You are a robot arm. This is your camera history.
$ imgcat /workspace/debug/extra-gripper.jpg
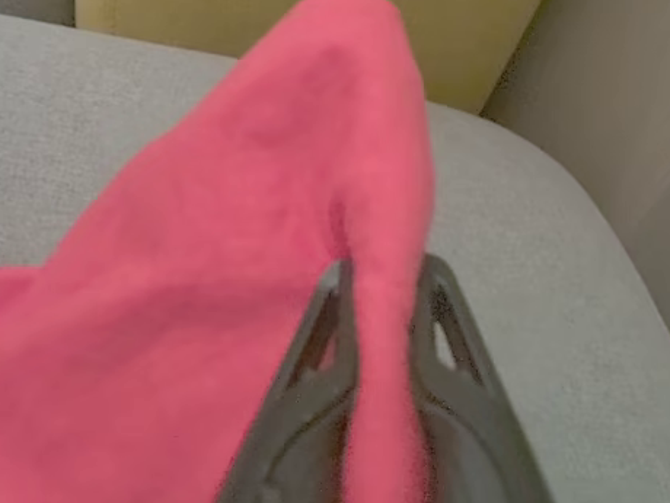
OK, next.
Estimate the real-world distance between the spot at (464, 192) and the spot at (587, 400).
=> 0.12 metres
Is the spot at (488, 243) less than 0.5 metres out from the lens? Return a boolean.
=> true
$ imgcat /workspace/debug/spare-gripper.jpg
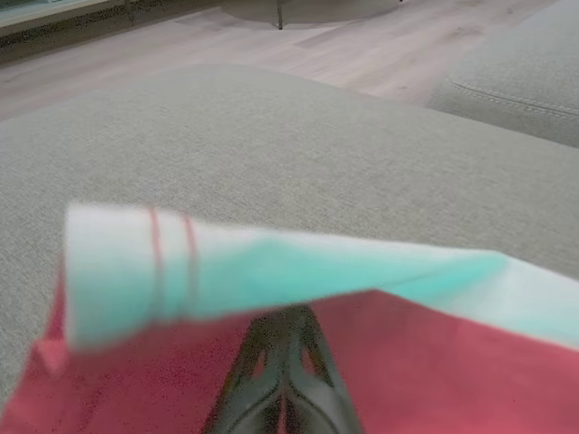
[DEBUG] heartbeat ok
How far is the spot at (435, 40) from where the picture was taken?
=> 1.84 metres
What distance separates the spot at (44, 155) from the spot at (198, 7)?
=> 2.35 metres
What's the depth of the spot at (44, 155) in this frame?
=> 0.33 metres
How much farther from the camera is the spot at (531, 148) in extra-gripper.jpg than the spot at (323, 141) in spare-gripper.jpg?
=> 0.10 metres
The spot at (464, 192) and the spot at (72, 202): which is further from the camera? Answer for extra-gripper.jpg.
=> the spot at (464, 192)
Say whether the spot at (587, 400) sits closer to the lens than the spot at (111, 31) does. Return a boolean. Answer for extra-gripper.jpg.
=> true
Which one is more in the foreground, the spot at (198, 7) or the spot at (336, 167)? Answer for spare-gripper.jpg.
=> the spot at (336, 167)
